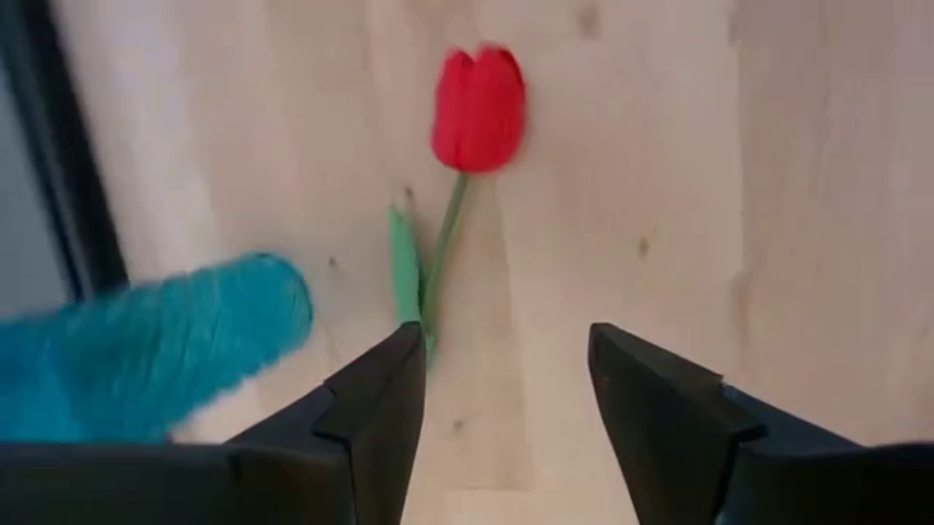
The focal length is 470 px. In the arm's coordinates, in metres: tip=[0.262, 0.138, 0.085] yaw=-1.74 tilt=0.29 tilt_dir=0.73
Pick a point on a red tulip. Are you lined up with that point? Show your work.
Red tulip: pixel (480, 108)
Where the gripper would land: (546, 277)
Gap right in the picture ≈ -0.023 m
Gap up in the picture ≈ 0.065 m
Picture right, in the arm's axes = (cos(yaw), sin(yaw)) = (cos(-1.74), sin(-1.74)) = (-0.168, -0.986)
Picture up, in the arm's axes = (-sin(yaw), cos(yaw)) = (0.986, -0.168)
Move = gap right × picture right + gap up × picture up = -0.023 × (-0.168, -0.986) + 0.065 × (0.986, -0.168) = (0.068, 0.012) m
Target = tip + move = (0.262, 0.138) + (0.068, 0.012) = (0.330, 0.150) m
Length of the move = √(0.068² + 0.012²) = 0.069 m
Lined up (within 0.02 m)? 0.069 ≥ 0.02, so no
